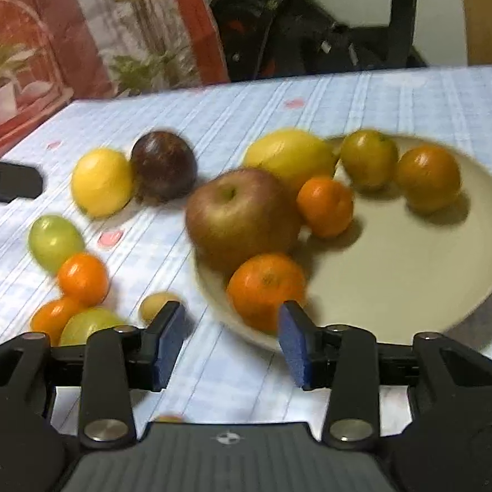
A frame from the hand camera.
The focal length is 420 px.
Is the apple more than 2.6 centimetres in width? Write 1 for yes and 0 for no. 1
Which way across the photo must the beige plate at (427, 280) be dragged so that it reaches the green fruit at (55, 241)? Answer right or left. Left.
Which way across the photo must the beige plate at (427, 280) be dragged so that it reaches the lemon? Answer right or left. Left.
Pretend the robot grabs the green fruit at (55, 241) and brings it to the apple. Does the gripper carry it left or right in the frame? Right.
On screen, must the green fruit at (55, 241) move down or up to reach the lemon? Up.
